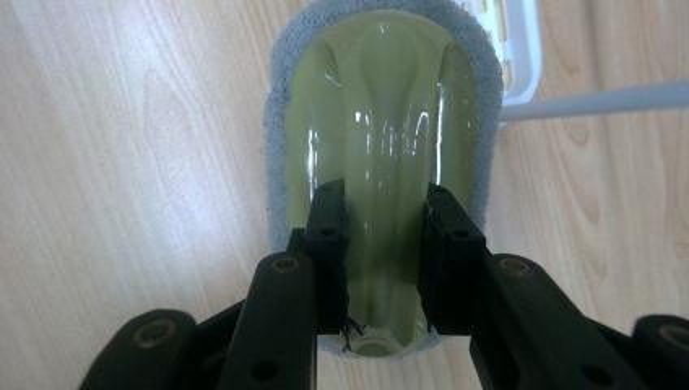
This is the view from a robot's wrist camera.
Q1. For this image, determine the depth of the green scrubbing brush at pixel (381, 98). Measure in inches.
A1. about 4 inches

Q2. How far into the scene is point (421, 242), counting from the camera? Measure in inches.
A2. about 4 inches

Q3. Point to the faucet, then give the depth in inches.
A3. There isn't a faucet in this view.

